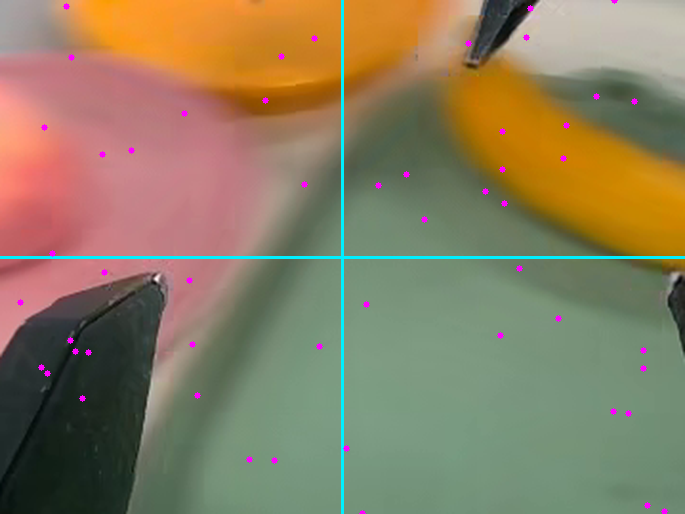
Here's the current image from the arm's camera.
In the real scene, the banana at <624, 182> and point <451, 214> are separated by 6.5 cm, point to point.
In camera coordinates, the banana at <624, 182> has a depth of 26.0 cm.
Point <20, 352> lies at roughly 7.4 cm from the camera.
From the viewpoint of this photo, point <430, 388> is 23.8 cm away.
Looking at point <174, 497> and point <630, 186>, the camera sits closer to point <174, 497>.
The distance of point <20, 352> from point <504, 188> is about 24.8 cm.
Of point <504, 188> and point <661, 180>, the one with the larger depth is point <504, 188>.
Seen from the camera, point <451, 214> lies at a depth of 29.1 cm.
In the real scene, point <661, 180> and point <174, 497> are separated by 18.9 cm, point to point.
